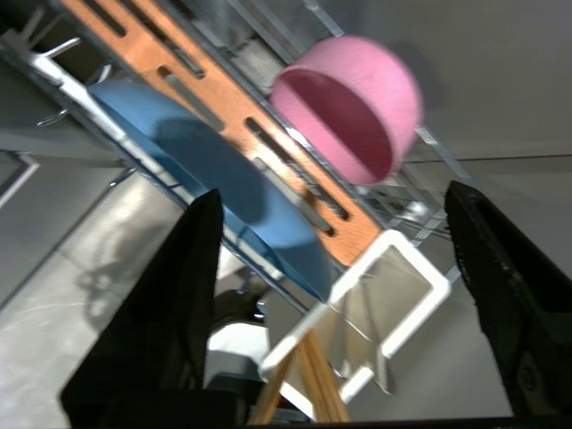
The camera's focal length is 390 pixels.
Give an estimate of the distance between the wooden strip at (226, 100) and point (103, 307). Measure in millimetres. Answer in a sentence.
The segment joining the wooden strip at (226, 100) and point (103, 307) has a length of 769 millimetres.

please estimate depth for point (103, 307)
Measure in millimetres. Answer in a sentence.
The z-distance from the camera to point (103, 307) is 888 millimetres.

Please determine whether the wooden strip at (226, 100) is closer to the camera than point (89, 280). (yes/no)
yes

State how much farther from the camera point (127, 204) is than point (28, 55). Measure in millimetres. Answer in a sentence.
Behind point (28, 55), at a greater camera distance, sits point (127, 204), by 526 millimetres.

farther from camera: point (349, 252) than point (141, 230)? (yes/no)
no

